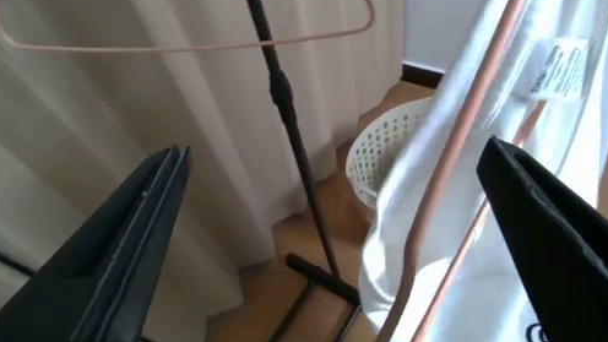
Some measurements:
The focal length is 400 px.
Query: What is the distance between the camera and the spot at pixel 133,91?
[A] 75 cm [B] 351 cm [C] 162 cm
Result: [A]
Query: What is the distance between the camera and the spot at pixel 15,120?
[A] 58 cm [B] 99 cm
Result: [A]
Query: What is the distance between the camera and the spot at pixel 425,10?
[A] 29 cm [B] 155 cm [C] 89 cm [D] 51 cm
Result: [B]
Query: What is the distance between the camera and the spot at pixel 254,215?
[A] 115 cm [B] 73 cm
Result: [A]
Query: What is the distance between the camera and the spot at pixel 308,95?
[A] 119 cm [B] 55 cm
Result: [A]
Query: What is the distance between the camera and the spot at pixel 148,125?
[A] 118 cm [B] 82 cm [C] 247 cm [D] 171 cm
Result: [B]
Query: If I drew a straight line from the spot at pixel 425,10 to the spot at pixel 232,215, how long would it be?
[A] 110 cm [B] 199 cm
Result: [A]
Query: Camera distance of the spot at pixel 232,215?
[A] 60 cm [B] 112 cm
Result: [B]
